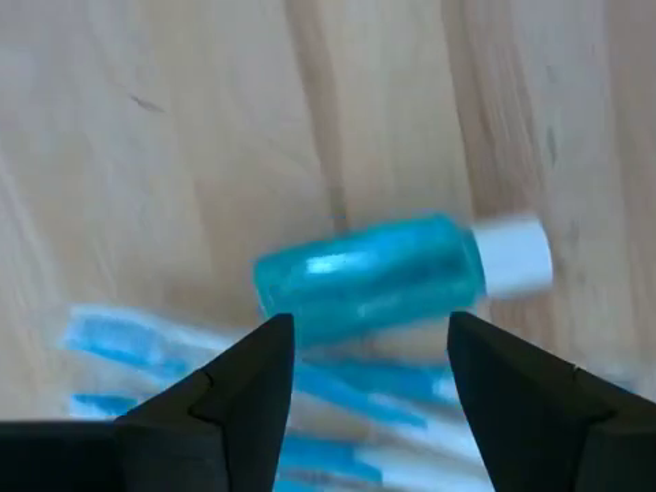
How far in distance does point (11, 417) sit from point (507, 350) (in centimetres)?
21.5

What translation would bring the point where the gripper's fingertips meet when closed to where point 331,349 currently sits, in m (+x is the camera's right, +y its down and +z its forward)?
(-0.009, 0.016, 0.046)

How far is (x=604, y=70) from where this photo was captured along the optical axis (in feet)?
0.446

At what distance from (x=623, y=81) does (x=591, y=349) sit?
0.090m

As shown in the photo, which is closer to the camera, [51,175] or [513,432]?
[513,432]

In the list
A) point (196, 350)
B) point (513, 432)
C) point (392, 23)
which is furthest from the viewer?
point (196, 350)

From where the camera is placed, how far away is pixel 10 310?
181 millimetres

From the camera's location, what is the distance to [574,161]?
0.468 feet

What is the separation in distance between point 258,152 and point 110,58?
62 mm

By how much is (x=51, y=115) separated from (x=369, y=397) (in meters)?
0.154

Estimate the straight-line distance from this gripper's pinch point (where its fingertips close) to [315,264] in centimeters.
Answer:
3.3

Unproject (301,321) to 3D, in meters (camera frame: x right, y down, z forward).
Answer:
(-0.008, 0.024, 0.139)

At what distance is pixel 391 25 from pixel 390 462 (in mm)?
153

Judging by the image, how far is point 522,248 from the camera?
0.135 metres

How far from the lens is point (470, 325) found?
3.70 inches

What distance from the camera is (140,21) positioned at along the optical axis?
150 millimetres

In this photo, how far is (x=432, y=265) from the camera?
0.436ft

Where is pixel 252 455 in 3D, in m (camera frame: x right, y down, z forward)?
(-0.012, 0.034, 0.071)

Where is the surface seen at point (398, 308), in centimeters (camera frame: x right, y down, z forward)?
(2.2, 1.9, 13.6)

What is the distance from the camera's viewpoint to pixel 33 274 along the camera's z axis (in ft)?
0.578

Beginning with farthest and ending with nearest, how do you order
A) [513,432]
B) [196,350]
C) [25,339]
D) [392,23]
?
[25,339]
[196,350]
[392,23]
[513,432]

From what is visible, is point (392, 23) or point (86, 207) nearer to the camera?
point (392, 23)

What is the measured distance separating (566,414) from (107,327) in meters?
0.163

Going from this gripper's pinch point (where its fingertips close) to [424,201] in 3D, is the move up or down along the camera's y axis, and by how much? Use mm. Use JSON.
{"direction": "up", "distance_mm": 35}

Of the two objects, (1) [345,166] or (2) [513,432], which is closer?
(2) [513,432]

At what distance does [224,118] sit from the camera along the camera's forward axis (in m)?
0.153

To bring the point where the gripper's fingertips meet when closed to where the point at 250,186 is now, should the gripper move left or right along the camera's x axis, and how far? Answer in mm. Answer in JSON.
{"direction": "left", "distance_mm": 37}
